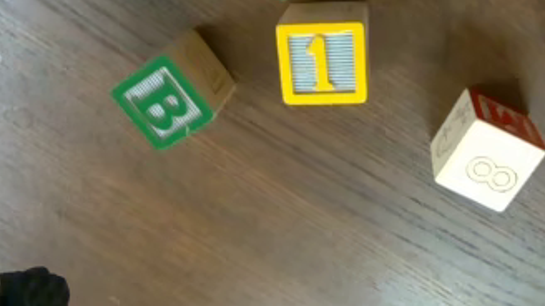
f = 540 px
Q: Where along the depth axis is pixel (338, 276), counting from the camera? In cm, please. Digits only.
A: 26.9
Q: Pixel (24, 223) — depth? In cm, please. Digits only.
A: 29.3
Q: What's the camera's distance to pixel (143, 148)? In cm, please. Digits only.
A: 25.5
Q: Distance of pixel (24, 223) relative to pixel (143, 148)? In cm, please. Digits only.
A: 8.6
